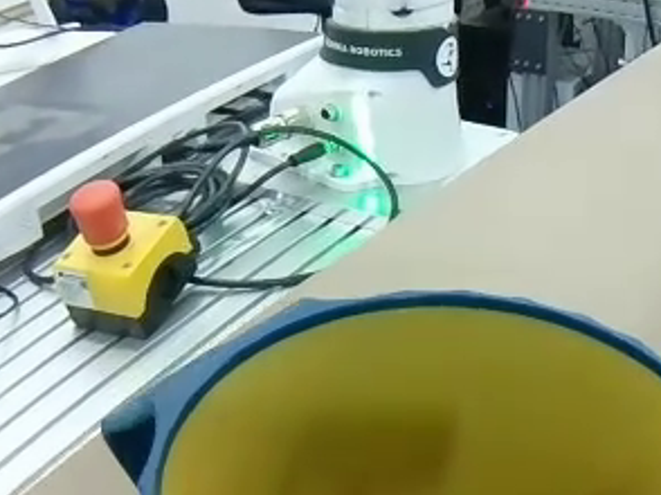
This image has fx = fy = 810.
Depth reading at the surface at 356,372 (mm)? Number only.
130
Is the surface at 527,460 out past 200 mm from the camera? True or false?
False.
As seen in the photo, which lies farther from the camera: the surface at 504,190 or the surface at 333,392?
surface at 504,190
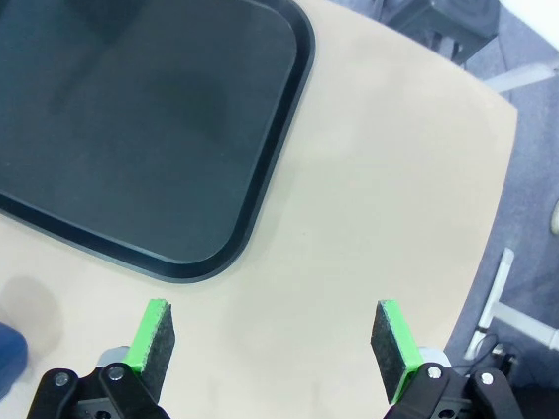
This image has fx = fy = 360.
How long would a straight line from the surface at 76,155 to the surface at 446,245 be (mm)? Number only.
357
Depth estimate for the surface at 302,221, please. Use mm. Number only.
309
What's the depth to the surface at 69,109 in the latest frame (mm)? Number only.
271
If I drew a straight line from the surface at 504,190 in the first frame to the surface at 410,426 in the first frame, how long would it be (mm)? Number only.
316
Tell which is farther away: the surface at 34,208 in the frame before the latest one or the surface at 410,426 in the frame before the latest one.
surface at 34,208 in the frame before the latest one
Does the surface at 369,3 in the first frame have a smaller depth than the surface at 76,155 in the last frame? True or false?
False.
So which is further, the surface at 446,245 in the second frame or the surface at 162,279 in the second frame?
surface at 446,245 in the second frame
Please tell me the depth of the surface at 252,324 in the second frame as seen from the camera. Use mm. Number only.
309
